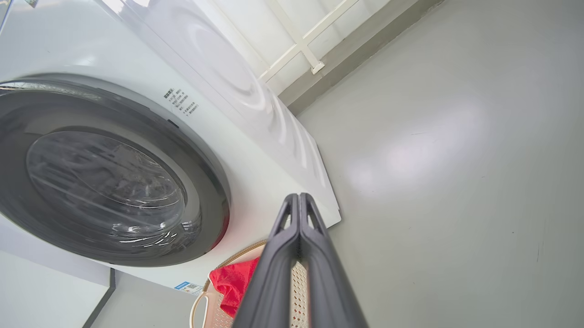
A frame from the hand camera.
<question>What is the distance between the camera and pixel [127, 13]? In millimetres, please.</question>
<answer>About 303 millimetres.</answer>
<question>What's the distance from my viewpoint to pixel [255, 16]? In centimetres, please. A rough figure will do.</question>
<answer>About 113 centimetres.</answer>
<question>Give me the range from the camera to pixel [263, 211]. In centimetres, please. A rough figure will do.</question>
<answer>About 54 centimetres.</answer>
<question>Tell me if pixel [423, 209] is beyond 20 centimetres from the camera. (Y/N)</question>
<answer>Y.</answer>
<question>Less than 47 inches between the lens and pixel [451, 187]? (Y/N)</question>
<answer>Y.</answer>
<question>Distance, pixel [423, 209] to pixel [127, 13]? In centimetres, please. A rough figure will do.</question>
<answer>About 65 centimetres.</answer>
